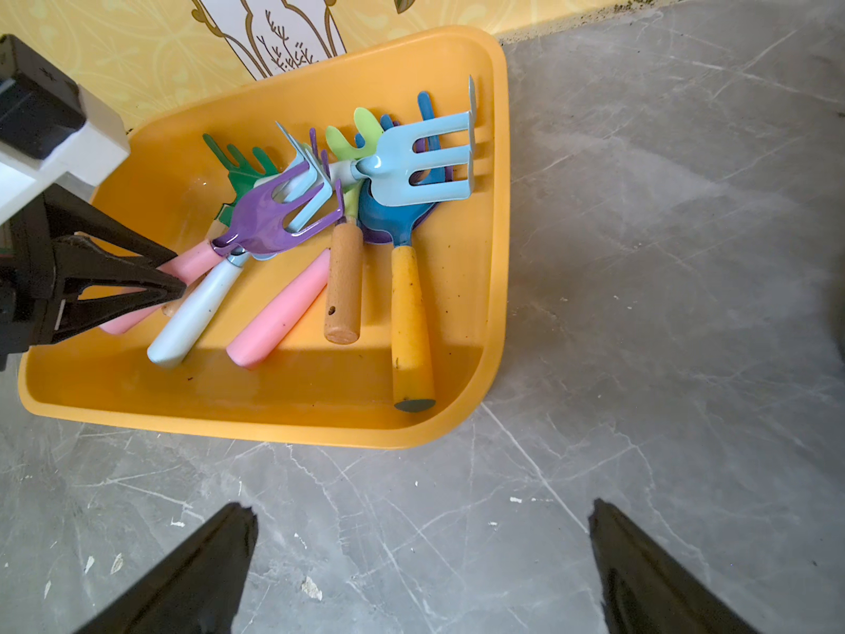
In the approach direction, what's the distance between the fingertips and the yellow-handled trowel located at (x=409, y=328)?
Approx. 0.126 meters

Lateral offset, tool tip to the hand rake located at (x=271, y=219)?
0.100 meters left

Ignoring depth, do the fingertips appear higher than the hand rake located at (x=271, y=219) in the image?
No

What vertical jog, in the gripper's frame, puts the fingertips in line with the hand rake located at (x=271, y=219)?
0.033 meters up

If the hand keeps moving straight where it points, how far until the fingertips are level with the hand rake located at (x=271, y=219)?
Approx. 0.194 meters

